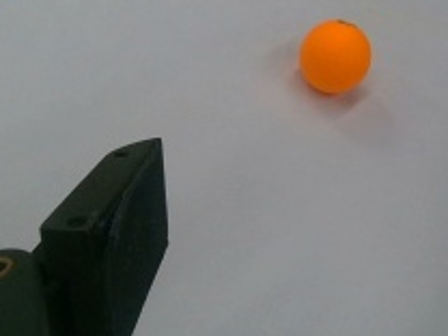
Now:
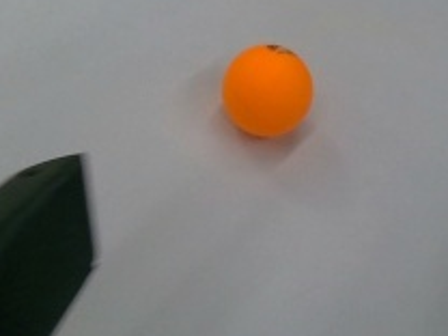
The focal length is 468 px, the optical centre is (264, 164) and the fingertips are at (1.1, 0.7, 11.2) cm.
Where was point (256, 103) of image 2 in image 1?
[327, 62]
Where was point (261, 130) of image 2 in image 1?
[329, 87]
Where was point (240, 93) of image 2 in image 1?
[314, 54]
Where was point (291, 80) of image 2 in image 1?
[355, 46]
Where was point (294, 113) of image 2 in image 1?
[356, 72]
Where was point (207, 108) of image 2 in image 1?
[286, 71]
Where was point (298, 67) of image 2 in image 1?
[360, 37]
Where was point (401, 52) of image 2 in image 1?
[445, 43]
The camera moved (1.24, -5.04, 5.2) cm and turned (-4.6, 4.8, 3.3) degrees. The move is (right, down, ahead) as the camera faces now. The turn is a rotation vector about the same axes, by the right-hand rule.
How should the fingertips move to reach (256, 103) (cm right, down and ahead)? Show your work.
Match in image 1: (327, 62)
Lens distortion: small
With the camera's turn undone = (327, 62) rotated by (4.6, -4.8, -3.3) degrees = (281, 20)
Shift in y = 20 - 103 = -83 px
Pixels from centre = 20 - 164 = -144 px
Depth = (focal length * move down - pixels from centre * move ahead) / shift = (468 * (-5.04) - (-144) * 5.2) / (-83) = (-2358.72 - (-748.8)) / (-83) = -1609.92 / (-83) = 19.4 cm
Right of the camera = (x - centre x) * depth / focal length = (256 - 264) * 19.4 / 468 = -0.3 cm
Down from the camera = (y - centre y) * depth / focal length = (103 - 164) * 19.4 / 468 = -2.5 cm
From the fingertips = (right, down, depth) - fingertips = (-0.3, -2.5, 19.4) - (1.1, 0.7, 11.2) = (-1.4, -3.2, 8.2) cm
If I closed now, would that point be between the fingertips? no
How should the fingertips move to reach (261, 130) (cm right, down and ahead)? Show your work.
Match in image 1: (329, 87)
Lens distortion: small
With the camera's turn undone = (329, 87) rotated by (4.6, -4.8, -3.3) degrees = (285, 46)
Shift in y = 46 - 130 = -84 px
Pixels from centre = 46 - 164 = -118 px
Depth = (focal length * move down - pixels from centre * move ahead) / shift = (468 * (-5.04) - (-118) * 5.2) / (-84) = (-2358.72 - (-613.6)) / (-84) = -1745.12 / (-84) = 20.8 cm
Right of the camera = (x - centre x) * depth / focal length = (261 - 264) * 20.8 / 468 = -0.1 cm
Down from the camera = (y - centre y) * depth / focal length = (130 - 164) * 20.8 / 468 = -1.5 cm
From the fingertips = (right, down, depth) - fingertips = (-0.1, -1.5, 20.8) - (1.1, 0.7, 11.2) = (-1.2, -2.2, 9.6) cm
If I closed now, would that point be between the fingertips? no
